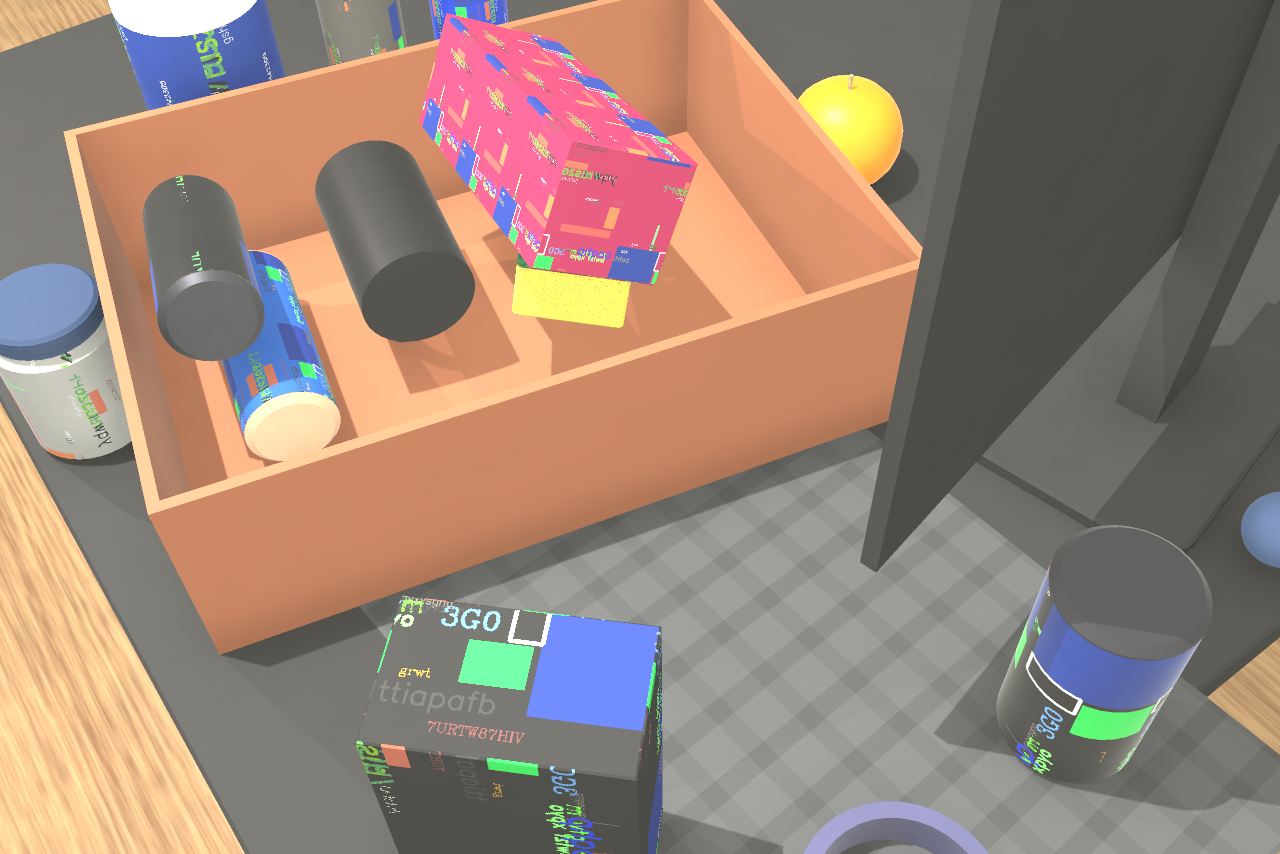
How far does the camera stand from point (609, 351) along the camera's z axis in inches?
31.17

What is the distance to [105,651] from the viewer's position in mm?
1357

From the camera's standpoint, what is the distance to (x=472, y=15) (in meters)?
0.88

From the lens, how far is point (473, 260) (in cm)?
84.7

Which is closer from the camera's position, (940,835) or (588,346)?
(940,835)

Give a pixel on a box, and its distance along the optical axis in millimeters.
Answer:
(516, 732), 453 millimeters

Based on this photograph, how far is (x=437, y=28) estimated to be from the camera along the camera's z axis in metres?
0.90

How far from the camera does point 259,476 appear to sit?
58.4cm

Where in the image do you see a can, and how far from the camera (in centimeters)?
(201, 270), 65.6 centimeters

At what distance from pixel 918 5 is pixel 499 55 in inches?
18.51

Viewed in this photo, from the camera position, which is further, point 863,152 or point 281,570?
point 863,152

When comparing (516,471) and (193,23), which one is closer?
(516,471)

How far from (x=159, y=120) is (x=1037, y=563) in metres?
0.56

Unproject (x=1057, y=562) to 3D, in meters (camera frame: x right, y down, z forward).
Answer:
(0.176, 0.057, 0.546)

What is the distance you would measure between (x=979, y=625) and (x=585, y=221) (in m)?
0.29

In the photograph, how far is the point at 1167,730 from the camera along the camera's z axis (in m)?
0.63

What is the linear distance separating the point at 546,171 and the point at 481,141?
0.288 feet

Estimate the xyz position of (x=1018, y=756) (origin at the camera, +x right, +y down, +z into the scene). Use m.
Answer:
(0.179, 0.156, 0.613)

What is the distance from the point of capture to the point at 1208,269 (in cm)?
65.4
